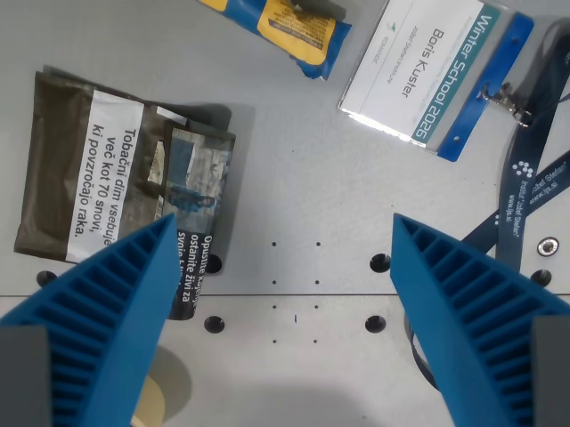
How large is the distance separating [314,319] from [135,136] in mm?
213

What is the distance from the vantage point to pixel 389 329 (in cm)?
47.4

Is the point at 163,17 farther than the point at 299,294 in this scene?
No

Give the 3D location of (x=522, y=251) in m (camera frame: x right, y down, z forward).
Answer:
(0.190, 0.026, 0.440)

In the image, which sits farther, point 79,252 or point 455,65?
point 79,252

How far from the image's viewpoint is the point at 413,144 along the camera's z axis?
403mm

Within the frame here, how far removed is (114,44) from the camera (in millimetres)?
373

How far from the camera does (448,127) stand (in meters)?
0.398

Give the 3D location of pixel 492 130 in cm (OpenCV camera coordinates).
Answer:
(15.1, -6.6, 40.0)

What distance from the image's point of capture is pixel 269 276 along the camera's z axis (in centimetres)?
45.1

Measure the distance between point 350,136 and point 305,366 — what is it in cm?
21.8

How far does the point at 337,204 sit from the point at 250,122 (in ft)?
0.308

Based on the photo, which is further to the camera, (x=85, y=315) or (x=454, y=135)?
(x=454, y=135)

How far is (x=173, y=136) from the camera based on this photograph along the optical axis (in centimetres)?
38.4

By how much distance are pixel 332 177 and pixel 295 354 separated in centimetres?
17.1

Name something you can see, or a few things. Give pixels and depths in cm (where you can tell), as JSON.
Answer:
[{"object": "white warning label", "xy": [89, 173], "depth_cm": 40.9}, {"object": "grey metal table", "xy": [294, 178], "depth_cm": 41.5}, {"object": "smaller dark pouch", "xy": [198, 218], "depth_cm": 38.9}, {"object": "clear sleeve", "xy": [427, 67]}]

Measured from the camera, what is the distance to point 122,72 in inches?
15.03

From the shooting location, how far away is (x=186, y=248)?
395 mm
